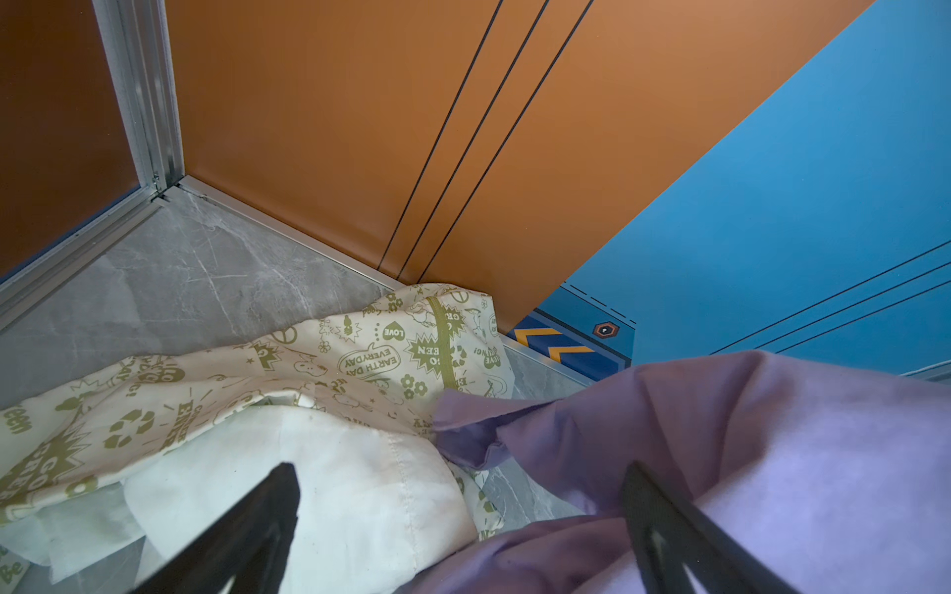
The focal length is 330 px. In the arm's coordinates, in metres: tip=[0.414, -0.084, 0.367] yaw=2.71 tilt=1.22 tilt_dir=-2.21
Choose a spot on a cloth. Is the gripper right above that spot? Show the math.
Cloth: at (368, 366)
Where the gripper would land: (311, 552)
Offset right in the image: about 0.031 m
Offset up in the image: about 0.185 m
Image right, in the arm's axes = (cos(yaw), sin(yaw)) = (cos(2.71), sin(2.71)) = (-0.908, 0.418)
Image up, in the arm's axes = (-sin(yaw), cos(yaw)) = (-0.418, -0.908)
Move = offset right * image right + offset up * image up = 0.031 * (-0.908, 0.418) + 0.185 * (-0.418, -0.908) = (-0.105, -0.155) m
Target = tip + move = (0.414, -0.084) + (-0.105, -0.155) = (0.309, -0.239) m
Length of the move = sqrt((-0.105)^2 + (-0.155)^2) = 0.187 m
Lined up (within 0.02 m)? 0.187 >= 0.02, so no
